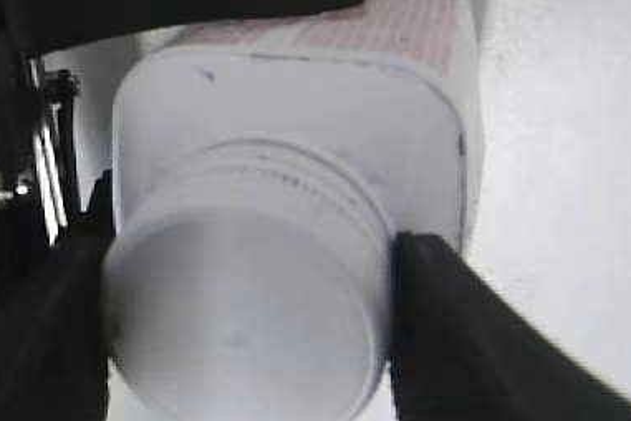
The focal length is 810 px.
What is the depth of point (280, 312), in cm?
10.1
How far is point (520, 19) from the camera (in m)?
0.197
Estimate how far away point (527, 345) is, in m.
0.087
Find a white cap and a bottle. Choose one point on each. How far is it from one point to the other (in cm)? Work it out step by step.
White cap: at (247, 282), depth ≈ 10.1 cm
Bottle: at (280, 145), depth ≈ 11.2 cm
Gap across the image ≈ 1.7 cm
Depth gap = 11.2 − 10.1 = 1.1 cm
Distance = √(gap across the image² + depth gap²) = √(1.7² + 1.1²) = 2.0 cm
